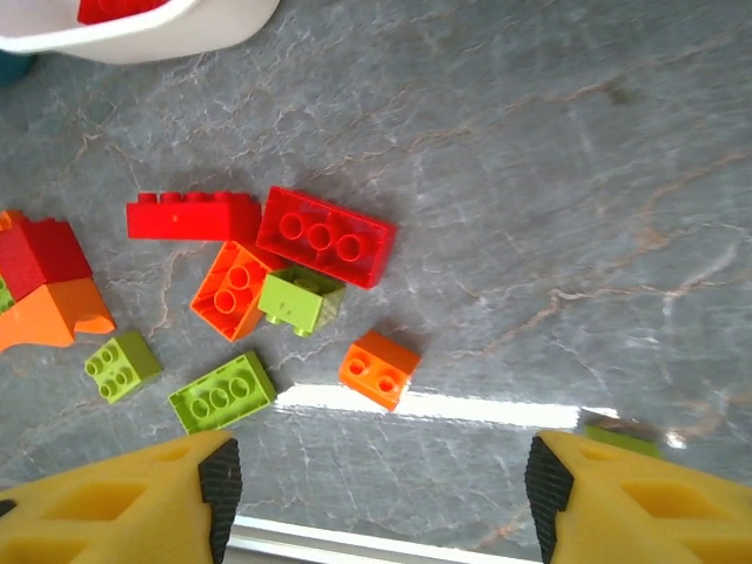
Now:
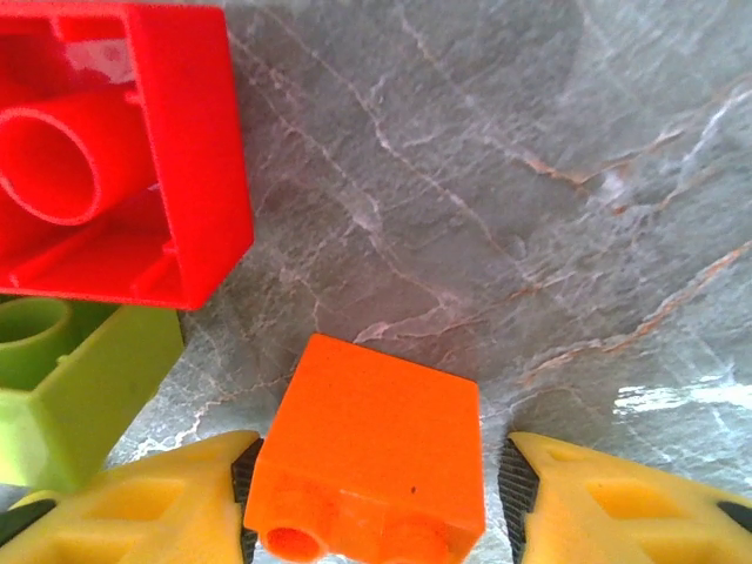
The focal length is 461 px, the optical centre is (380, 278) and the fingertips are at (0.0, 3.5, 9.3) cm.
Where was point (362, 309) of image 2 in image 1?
[401, 317]
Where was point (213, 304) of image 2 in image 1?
[352, 302]
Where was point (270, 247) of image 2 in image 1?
[380, 288]
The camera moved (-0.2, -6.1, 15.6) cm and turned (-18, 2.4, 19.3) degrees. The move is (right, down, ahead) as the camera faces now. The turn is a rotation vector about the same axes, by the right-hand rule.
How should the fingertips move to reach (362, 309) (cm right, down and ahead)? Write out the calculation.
In image 1: (401, 317)
Lens distortion: small
Corrected for the turn = (401, 317) rotated by (18, -2.4, -19.3) degrees = (369, 167)
Shift in y = 167 - 309 = -142 px
Pixels from centre = 167 - 278 = -111 px
Depth = (focal length * move down - pixels from centre * move ahead) / shift = (461 * (-6.1) - (-111) * 15.6) / (-142) = (-2812.1 - (-1731.6)) / (-142) = -1080.5 / (-142) = 7.6 cm
Right of the camera = (x - centre x) * depth / focal length = (362 - 380) * 7.6 / 461 = -0.3 cm
Down from the camera = (y - centre y) * depth / focal length = (309 - 278) * 7.6 / 461 = 0.5 cm
From the fingertips = (right, down, depth) - fingertips = (-0.3, 0.5, 7.6) - (0.0, 3.5, 9.3) = (-0.3, -3.0, -1.7) cm
Would closing now pinch that exact spot? no
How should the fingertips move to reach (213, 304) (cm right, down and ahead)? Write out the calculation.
In image 1: (352, 302)
Lens distortion: small
Corrected for the turn = (352, 302) rotated by (18, -2.4, -19.3) degrees = (317, 169)
Shift in y = 169 - 304 = -135 px
Pixels from centre = 169 - 278 = -109 px
Depth = (focal length * move down - pixels from centre * move ahead) / shift = (461 * (-6.1) - (-109) * 15.6) / (-135) = (-2812.1 - (-1700.4)) / (-135) = -1111.7 / (-135) = 8.2 cm
Right of the camera = (x - centre x) * depth / focal length = (213 - 380) * 8.2 / 461 = -3.0 cm
Down from the camera = (y - centre y) * depth / focal length = (304 - 278) * 8.2 / 461 = 0.5 cm
From the fingertips = (right, down, depth) - fingertips = (-3.0, 0.5, 8.2) - (0.0, 3.5, 9.3) = (-3.0, -3.0, -1.1) cm
Would closing now pinch that exact spot? no
